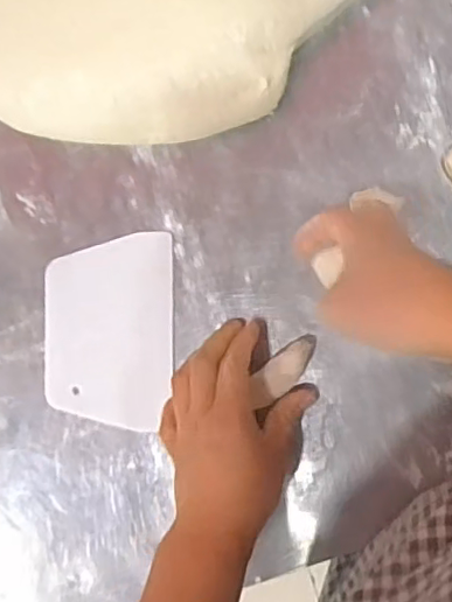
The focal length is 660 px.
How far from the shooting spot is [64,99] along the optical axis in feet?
1.66

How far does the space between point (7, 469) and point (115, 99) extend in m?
0.30

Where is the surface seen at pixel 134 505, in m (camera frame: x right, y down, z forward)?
(-0.065, 0.154, 0.534)

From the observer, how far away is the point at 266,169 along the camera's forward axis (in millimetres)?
508

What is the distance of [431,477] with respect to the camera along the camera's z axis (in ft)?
1.57

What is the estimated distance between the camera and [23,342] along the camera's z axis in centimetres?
55.4

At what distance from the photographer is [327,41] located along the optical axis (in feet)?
1.61

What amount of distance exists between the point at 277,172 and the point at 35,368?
0.24 m

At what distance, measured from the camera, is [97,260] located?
1.756ft

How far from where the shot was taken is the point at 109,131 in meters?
0.50

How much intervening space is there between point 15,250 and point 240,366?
0.21m

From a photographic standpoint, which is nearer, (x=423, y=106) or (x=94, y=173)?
(x=423, y=106)

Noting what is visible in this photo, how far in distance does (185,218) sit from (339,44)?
18.0 cm

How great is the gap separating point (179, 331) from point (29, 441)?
148 millimetres

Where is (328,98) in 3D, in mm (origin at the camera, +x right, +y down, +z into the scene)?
(80, -157, 493)

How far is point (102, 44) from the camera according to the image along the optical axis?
0.48 metres

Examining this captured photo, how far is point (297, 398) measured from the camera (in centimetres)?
48.7

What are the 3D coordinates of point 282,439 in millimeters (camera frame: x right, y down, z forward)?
(42, 96, 473)

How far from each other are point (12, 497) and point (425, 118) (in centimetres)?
43.6

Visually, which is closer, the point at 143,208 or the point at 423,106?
the point at 423,106
